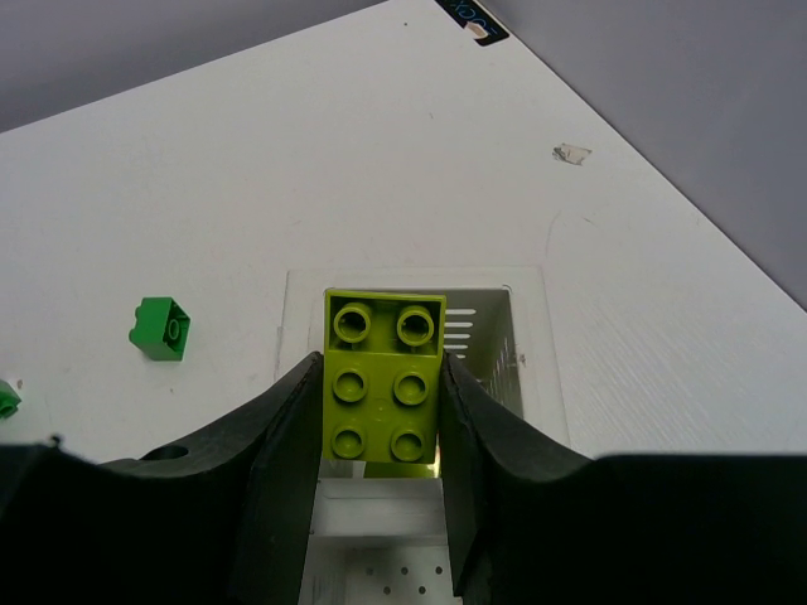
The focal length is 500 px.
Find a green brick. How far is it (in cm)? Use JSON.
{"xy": [9, 400], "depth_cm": 30.8}
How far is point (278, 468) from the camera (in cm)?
8.8
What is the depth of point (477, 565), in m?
0.074
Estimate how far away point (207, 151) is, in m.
0.417
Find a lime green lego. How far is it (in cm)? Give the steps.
Pixel: (382, 337)
Opposite edges: (377, 462), (386, 294)
Size in pixels = sqrt((386 - 377)^2 + (462 - 294)^2) = 168 px
Physical size ≈ 4.7 cm
Distance = focal length * physical size / size in pixels = 500 * 4.7 / 168 = 14.0 cm
